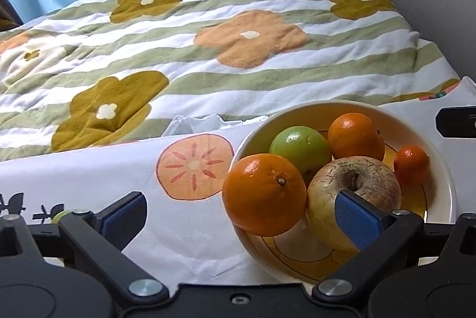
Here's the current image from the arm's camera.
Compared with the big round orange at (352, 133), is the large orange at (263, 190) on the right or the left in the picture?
Left.
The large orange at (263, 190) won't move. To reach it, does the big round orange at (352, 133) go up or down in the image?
Down.
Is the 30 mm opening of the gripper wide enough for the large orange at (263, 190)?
No.
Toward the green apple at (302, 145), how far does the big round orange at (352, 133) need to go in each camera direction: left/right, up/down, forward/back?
Left 44 mm, down 10 mm and back 0 mm.
